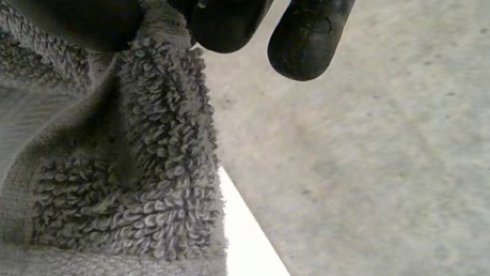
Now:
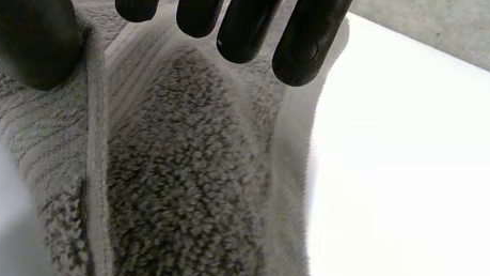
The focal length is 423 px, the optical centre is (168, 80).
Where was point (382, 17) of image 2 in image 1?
[235, 166]
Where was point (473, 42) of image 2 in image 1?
[282, 215]
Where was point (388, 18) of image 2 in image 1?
[238, 169]
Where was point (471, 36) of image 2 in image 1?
[282, 210]
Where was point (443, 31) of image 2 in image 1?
[267, 197]
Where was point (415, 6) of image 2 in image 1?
[257, 171]
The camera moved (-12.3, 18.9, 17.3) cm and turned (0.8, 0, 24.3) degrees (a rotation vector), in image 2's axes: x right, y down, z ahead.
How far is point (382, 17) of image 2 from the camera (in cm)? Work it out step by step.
Match in image 1: (235, 166)
Lens distortion: small
With the camera's turn undone = (235, 166) rotated by (-0.8, 0, -24.3) degrees = (266, 137)
Disparity in y = 137 − 17 = 120 px
Pixels from centre = 137 − 80 = 57 px
Depth = (focal length × move down − pixels from centre × move ahead) ÷ disparity = (423 × 18.9 − 57 × 17.3) ÷ 120 = (7994.7 − 986.1) ÷ 120 = 7008.6 ÷ 120 = 58.4 cm
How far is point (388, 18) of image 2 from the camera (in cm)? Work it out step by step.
Match in image 1: (238, 169)
Lens distortion: small
With the camera's turn undone = (238, 169) rotated by (-0.8, 0, -24.3) degrees = (270, 138)
Disparity in y = 138 − 18 = 120 px
Pixels from centre = 138 − 80 = 58 px
Depth = (focal length × move down − pixels from centre × move ahead) ÷ disparity = (423 × 18.9 − 58 × 17.3) ÷ 120 = (7994.7 − 1003.4) ÷ 120 = 6991.3 ÷ 120 = 58.3 cm
